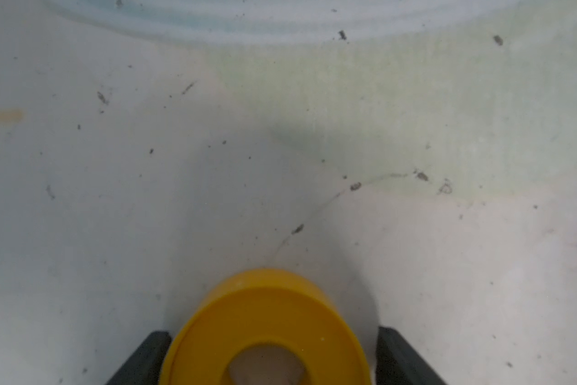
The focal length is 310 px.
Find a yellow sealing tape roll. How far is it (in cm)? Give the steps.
Pixel: (267, 307)
Endpoints: (173, 341), (358, 341)
Span in the image = 358 - 173 = 185 px
Physical span: about 4.8 cm
Distance from the camera = focal length * physical span / span in the image = 310 * 4.8 / 185 = 8.0 cm
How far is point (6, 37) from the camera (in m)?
0.098
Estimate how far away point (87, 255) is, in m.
0.097
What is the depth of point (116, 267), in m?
0.097
